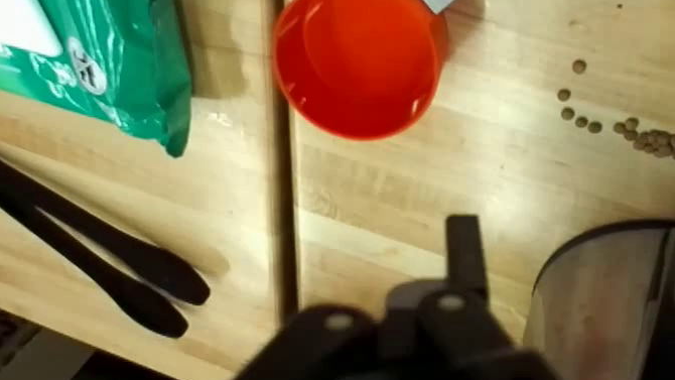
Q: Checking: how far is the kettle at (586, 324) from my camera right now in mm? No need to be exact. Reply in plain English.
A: Close to 325 mm.
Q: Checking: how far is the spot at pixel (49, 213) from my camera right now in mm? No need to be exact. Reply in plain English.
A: Close to 575 mm.
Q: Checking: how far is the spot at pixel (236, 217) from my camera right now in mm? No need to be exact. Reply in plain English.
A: Close to 505 mm.
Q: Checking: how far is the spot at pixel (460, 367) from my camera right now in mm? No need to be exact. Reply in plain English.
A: Close to 101 mm.
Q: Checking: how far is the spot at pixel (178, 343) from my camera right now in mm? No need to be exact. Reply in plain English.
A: Close to 649 mm.
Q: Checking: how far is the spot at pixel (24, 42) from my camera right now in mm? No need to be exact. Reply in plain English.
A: Close to 413 mm.
